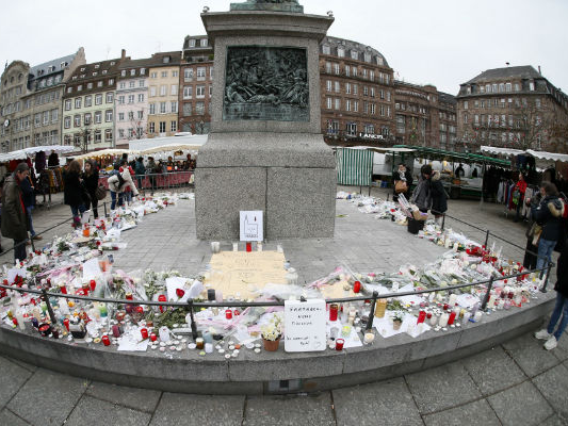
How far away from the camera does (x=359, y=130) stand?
206 feet

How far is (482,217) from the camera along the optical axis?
15.3m

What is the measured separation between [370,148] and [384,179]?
4.01 m

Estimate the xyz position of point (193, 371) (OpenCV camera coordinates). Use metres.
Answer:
(-0.91, 1.59, 3.20)

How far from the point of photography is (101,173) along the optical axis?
76.8 ft

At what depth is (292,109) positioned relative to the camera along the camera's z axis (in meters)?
7.32

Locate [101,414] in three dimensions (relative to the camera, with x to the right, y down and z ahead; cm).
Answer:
(-182, 202, 314)

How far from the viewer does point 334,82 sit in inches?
2392

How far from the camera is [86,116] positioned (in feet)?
208

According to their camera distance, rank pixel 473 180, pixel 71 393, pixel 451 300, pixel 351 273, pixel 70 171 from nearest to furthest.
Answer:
pixel 71 393, pixel 451 300, pixel 351 273, pixel 70 171, pixel 473 180

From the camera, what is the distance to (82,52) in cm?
7175

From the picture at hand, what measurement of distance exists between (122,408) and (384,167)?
84.5ft

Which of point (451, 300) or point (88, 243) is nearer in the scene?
point (451, 300)

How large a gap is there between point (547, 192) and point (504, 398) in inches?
188

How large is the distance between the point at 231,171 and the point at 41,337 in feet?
13.6

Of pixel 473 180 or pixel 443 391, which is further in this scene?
pixel 473 180

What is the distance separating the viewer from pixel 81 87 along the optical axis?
6464cm

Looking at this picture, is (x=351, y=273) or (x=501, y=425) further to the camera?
(x=351, y=273)

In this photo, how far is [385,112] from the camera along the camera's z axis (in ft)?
218

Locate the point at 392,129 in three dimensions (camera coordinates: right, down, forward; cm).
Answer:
(2230, -1726, 6781)

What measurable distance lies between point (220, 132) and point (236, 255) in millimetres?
2889

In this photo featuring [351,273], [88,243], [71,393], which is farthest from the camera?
[88,243]

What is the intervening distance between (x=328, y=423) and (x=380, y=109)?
69294 millimetres
